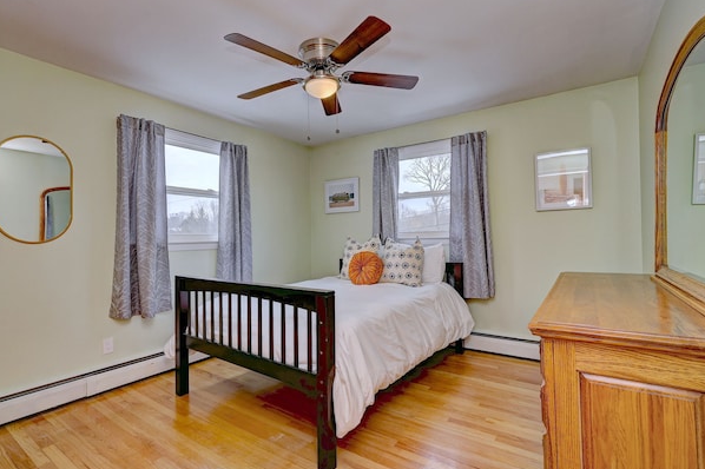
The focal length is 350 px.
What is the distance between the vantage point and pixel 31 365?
2.30 metres

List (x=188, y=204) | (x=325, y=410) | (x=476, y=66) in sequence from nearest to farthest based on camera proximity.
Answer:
(x=325, y=410) → (x=476, y=66) → (x=188, y=204)

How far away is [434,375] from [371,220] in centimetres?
190

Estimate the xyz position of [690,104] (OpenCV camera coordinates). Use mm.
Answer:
(1372, -529, 1445)

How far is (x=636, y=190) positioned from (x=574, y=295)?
2.04m

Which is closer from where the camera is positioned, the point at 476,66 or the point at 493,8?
the point at 493,8

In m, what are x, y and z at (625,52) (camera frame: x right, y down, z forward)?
(1.86, -1.24, 2.43)

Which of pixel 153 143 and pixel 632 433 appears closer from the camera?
pixel 632 433

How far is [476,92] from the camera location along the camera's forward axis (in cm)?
305

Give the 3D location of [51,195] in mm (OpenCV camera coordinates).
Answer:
(-2111, -276, 2436)

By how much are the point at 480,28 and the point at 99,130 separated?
9.18 feet

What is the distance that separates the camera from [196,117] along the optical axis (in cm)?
336

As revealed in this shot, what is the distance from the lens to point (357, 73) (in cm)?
200

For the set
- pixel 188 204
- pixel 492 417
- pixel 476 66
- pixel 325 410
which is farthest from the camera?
pixel 188 204

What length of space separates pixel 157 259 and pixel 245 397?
1.36 m

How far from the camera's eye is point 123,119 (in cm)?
274

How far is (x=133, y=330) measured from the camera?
2.85 m

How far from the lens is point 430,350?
2.66 meters

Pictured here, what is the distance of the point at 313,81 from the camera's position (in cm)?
200

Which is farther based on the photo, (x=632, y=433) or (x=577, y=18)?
(x=577, y=18)

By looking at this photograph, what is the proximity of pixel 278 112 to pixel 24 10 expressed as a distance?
1.87 metres

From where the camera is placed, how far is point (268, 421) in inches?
86.0

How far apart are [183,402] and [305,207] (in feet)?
9.05
